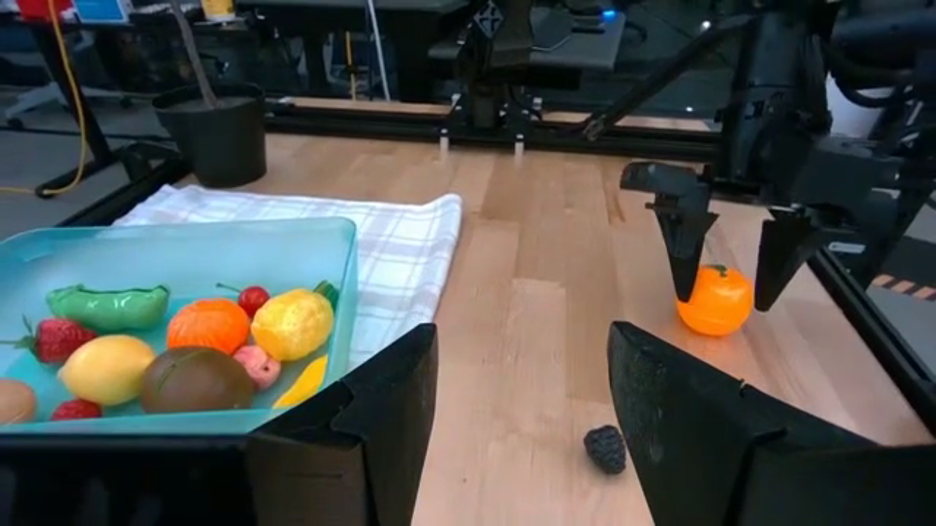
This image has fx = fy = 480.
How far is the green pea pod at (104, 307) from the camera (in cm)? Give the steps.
True span ≈ 8.3 cm
Endpoints: (50, 307), (165, 309)
Apparent span = √((165 - 50)² + (309 - 307)²) = 115 px
Depth = focal length · true span / apparent span = 480 · 8.3 / 115 = 34.6 cm
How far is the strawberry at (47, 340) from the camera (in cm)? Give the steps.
True span ≈ 2.9 cm
Endpoints: (38, 360), (57, 319)
Apparent span = √((57 - 38)² + (360 - 319)²) = 45 px
Depth = focal length · true span / apparent span = 480 · 2.9 / 45 = 30.9 cm
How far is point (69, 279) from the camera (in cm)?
37.0
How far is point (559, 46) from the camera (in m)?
0.944
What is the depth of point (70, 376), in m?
0.286
